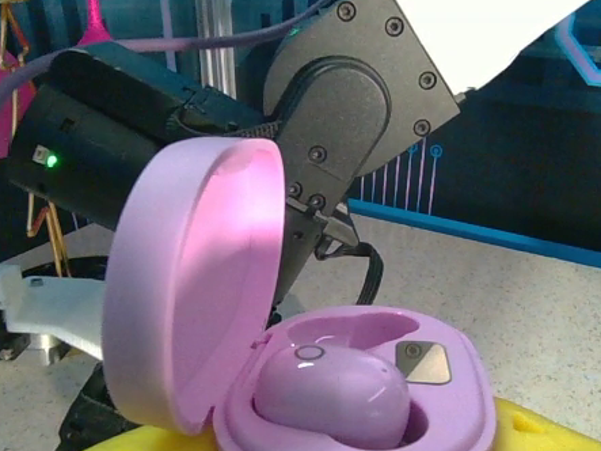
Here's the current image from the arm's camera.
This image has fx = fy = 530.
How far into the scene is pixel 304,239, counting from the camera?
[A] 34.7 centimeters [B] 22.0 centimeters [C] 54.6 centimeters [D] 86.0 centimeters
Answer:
B
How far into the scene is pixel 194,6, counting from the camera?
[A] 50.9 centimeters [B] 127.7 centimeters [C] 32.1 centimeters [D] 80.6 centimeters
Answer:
D
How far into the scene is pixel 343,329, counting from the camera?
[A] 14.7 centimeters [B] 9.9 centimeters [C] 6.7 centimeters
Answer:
B
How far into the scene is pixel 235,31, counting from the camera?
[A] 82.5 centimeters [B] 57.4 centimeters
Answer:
A
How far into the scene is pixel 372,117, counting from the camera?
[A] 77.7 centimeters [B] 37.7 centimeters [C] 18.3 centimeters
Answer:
C
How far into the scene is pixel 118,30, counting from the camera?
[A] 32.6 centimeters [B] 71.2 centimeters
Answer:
B
